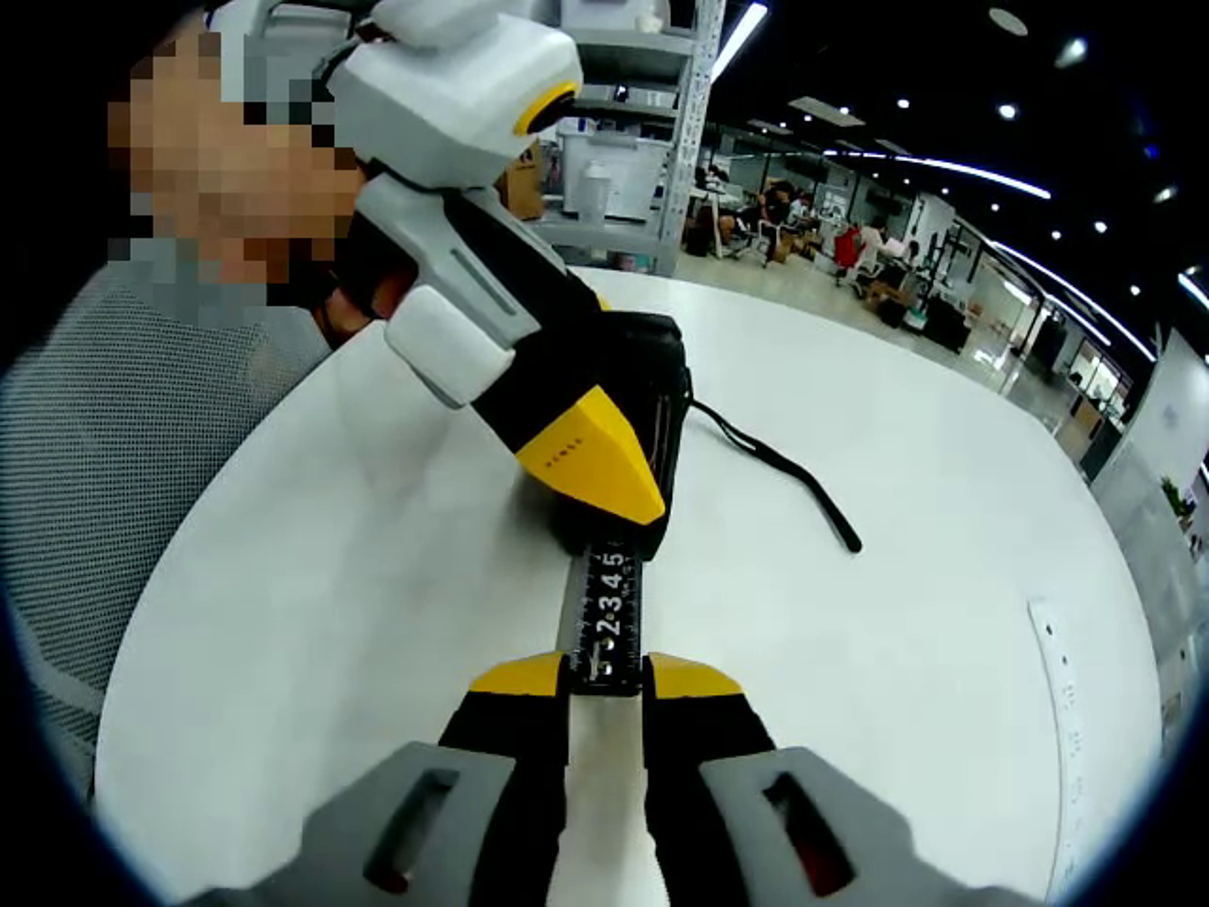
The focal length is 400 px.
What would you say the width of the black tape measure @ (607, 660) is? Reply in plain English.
Close to 2.0 centimeters.
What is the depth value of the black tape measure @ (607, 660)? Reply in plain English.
About 11.7 centimeters.
